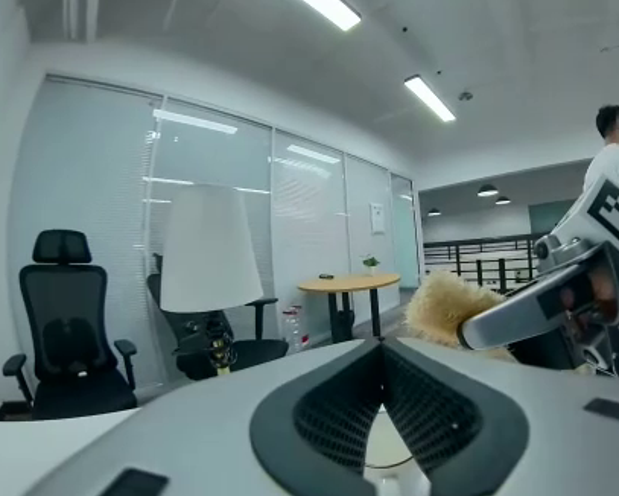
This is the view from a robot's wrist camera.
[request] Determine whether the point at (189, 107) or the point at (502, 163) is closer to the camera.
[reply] the point at (189, 107)
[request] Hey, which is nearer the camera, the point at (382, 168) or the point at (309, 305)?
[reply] the point at (309, 305)
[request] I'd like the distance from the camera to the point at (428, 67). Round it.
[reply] approximately 2.5 metres
